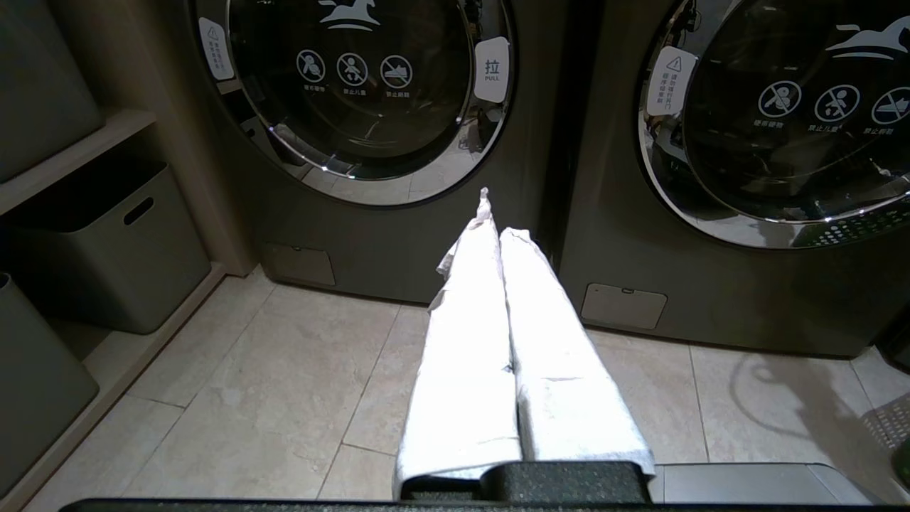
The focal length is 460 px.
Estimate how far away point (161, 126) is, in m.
0.927
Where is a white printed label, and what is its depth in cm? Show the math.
Pixel: (674, 65)
Edges: (651, 77), (686, 88)
Size in the image = √((686 − 651)² + (88 − 77)²) = 37 px
True size ≈ 5.6 cm
Distance = focal length × true size ÷ size in the image = 460 × 5.6 ÷ 37 = 69.6 cm
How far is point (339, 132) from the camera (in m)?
0.867
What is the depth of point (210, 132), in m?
0.935
